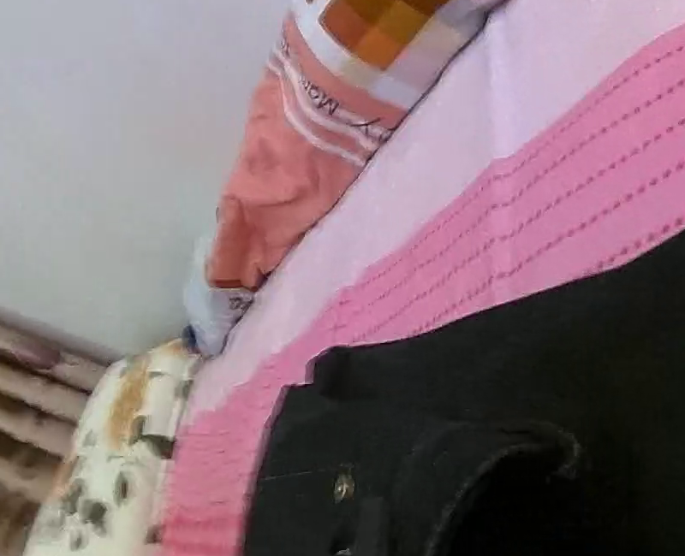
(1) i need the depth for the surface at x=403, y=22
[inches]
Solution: It's 14 inches away.
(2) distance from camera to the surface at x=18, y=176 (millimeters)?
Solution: The camera is 769 millimeters from the surface at x=18, y=176.
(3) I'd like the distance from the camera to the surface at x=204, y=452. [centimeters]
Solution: 61 centimeters from the camera.
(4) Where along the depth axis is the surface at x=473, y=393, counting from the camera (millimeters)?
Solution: Close to 172 millimeters.
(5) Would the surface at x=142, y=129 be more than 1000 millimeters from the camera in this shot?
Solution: no
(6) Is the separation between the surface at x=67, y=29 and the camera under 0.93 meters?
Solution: yes
